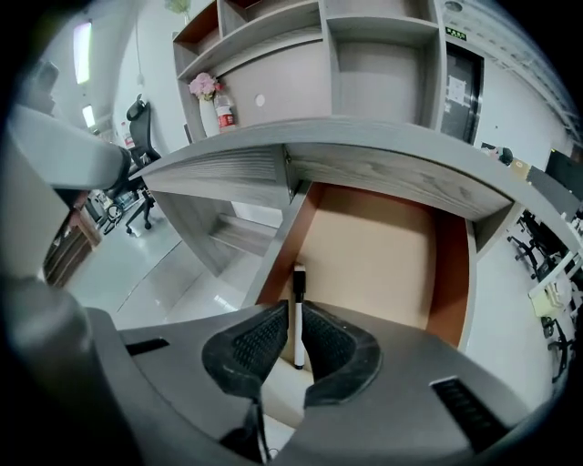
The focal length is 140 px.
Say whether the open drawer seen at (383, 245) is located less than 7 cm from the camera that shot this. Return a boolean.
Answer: false
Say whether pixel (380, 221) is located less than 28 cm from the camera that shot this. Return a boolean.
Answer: true
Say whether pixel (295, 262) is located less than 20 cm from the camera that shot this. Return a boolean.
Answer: true
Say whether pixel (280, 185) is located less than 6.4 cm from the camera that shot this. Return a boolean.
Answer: false
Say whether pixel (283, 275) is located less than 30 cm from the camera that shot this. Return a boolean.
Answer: true
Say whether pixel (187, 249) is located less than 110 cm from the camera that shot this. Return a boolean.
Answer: true
